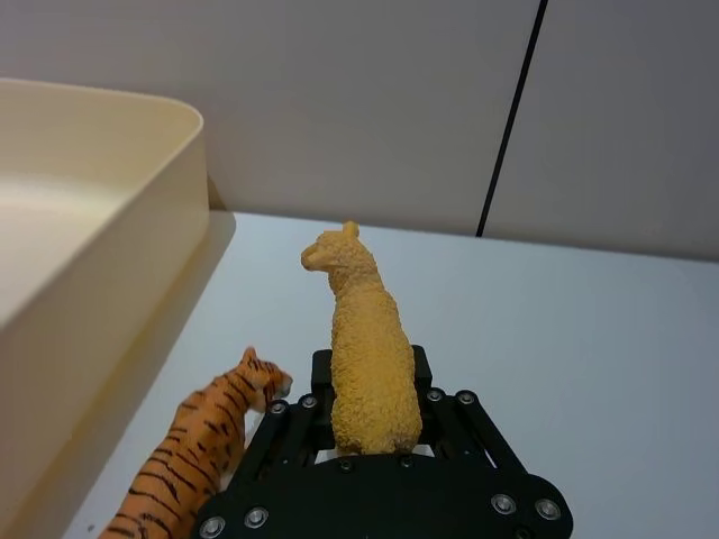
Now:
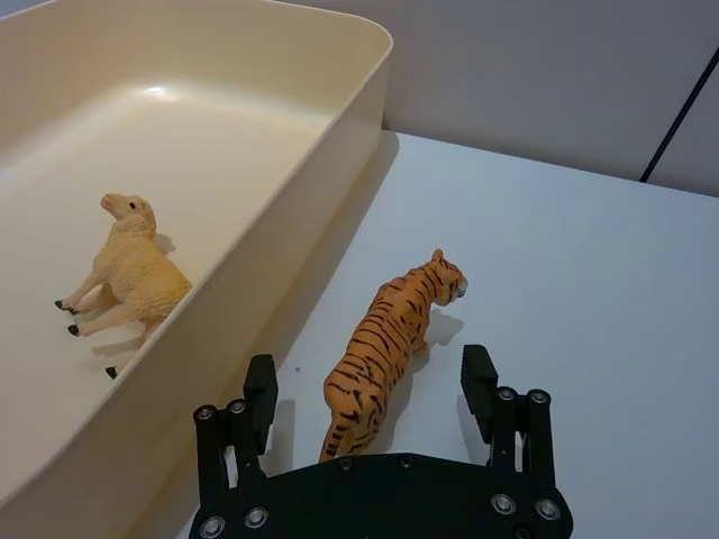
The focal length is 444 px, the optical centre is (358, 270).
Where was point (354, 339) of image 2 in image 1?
[130, 489]
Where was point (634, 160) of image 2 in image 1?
[466, 216]
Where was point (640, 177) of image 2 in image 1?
[476, 232]
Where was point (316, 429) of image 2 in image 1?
out of view
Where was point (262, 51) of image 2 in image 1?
[66, 137]
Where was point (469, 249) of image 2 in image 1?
[312, 330]
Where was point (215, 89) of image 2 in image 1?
[14, 182]
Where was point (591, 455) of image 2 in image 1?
out of view
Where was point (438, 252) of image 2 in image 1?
[249, 350]
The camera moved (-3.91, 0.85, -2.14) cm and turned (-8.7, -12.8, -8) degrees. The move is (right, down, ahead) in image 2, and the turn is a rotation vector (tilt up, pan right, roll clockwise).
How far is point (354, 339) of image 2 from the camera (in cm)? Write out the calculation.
In image 1: (130, 489)
Lens distortion: small
With the camera's turn undone = (130, 489) rotated by (8.7, 12.8, 8) degrees = (233, 374)
Shift in x = 233 - 354 = -121 px
Pixels from centre = 233 - 358 = -125 px
Depth = (focal length * move right - pixels from centre * move ahead) / shift = (444 * (-3.91) - (-125) * (-2.14)) / (-121) = (-1736.04 - 267.5) / (-121) = -2003.54 / (-121) = 16.6 cm
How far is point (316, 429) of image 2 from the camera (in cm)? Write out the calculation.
In image 1: out of view, so can't triangulate
Depth by eye ~ 19.4 cm
